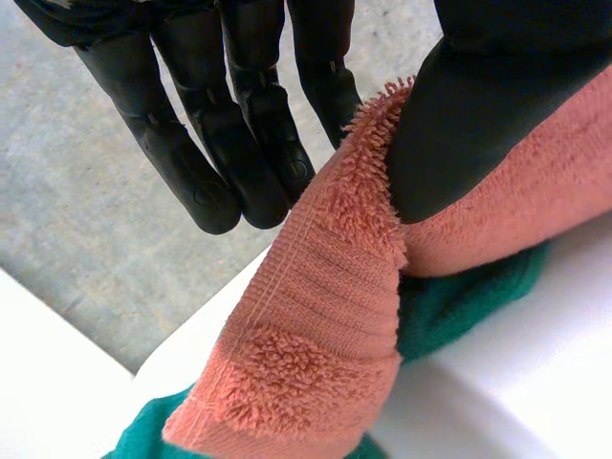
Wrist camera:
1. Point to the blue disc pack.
Blue disc pack not found
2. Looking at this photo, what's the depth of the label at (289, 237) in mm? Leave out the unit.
Not in frame
